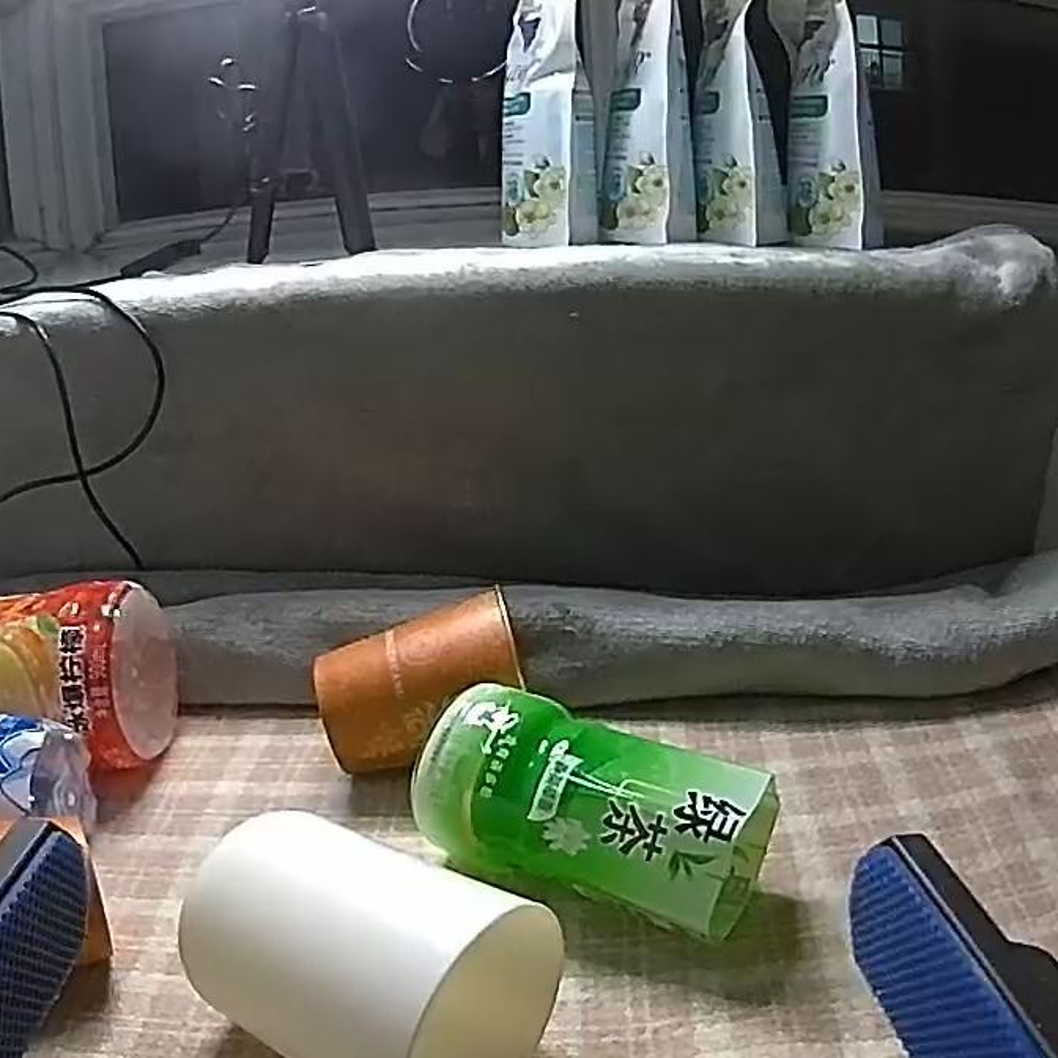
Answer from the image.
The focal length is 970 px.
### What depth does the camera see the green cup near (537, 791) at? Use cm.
Estimated at 31.3 centimetres.

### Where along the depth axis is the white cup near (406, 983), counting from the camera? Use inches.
The white cup near (406, 983) sits about 8.6 inches away.

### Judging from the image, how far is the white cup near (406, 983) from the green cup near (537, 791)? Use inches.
About 4.1 inches apart.

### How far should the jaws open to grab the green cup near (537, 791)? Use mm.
I'd estimate 54 millimetres.

